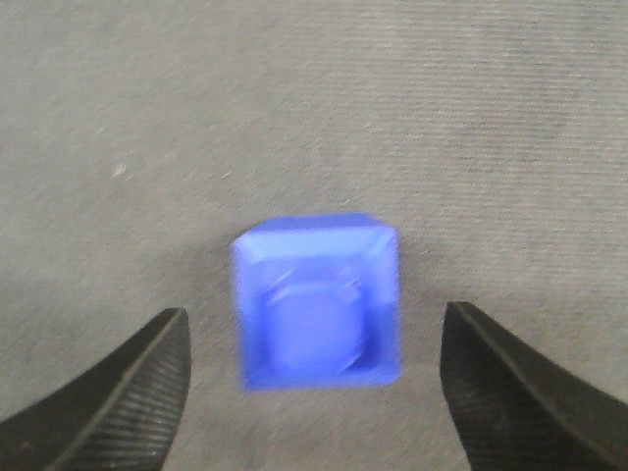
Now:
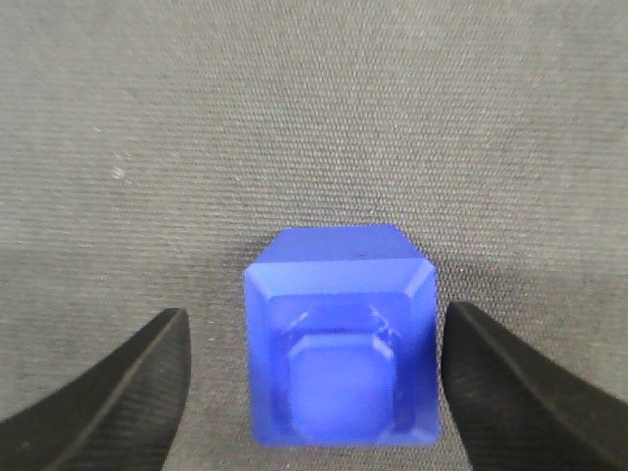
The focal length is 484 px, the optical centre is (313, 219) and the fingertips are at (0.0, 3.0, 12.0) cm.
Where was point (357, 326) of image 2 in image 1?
[331, 280]
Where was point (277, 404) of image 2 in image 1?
[262, 351]
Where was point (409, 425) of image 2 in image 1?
[373, 364]
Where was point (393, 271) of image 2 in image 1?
[363, 236]
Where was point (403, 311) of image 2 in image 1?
[371, 266]
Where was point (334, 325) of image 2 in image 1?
[312, 280]
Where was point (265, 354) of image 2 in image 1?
[253, 308]
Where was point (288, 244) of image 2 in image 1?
[274, 223]
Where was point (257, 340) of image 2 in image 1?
[247, 296]
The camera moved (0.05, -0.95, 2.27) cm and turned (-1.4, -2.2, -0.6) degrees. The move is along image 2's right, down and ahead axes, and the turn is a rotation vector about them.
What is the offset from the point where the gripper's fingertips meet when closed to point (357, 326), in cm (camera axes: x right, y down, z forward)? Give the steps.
Match in image 1: (331, 280)
Lens distortion: small
Corrected for the turn = (331, 280) rotated by (1.4, 2.2, 0.6) degrees = (349, 268)
Disparity in y = 268 - 326 = -58 px
Pixels from centre = 268 - 219 = 49 px
Depth = (focal length * move down - pixels from centre * move ahead) / disparity = (484 * (-0.95) - 49 * 2.27) / (-58) = (-459.8 - 111.23) / (-58) = -571.03 / (-58) = 9.8 cm
Right of the camera = (x - centre x) * depth / focal length = (357 - 313) * 9.8 / 484 = 0.9 cm
Down from the camera = (y - centre y) * depth / focal length = (326 - 219) * 9.8 / 484 = 2.2 cm
From the fingertips = (right, down, depth) - fingertips = (0.9, 2.2, 9.8) - (0.0, 3.0, 12.0) = (0.9, -0.8, -2.2) cm
Between the fingers? maybe
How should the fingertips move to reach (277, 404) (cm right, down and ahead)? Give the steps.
Match in image 1: (262, 351)
Lens distortion: small
Corrected for the turn = (262, 351) rotated by (1.4, 2.2, 0.6) degrees = (280, 338)
Disparity in y = 338 - 404 = -66 px
Pixels from centre = 338 - 219 = 119 px
Depth = (focal length * move down - pixels from centre * move ahead) / disparity = (484 * (-0.95) - 119 * 2.27) / (-66) = (-459.8 - 270.13) / (-66) = -729.93 / (-66) = 11.1 cm
Right of the camera = (x - centre x) * depth / focal length = (277 - 313) * 11.1 / 484 = -0.8 cm
Down from the camera = (y - centre y) * depth / focal length = (404 - 219) * 11.1 / 484 = 4.2 cm
From the fingertips = (right, down, depth) - fingertips = (-0.8, 4.2, 11.1) - (0.0, 3.0, 12.0) = (-0.8, 1.2, -0.9) cm
Between the fingers? yes
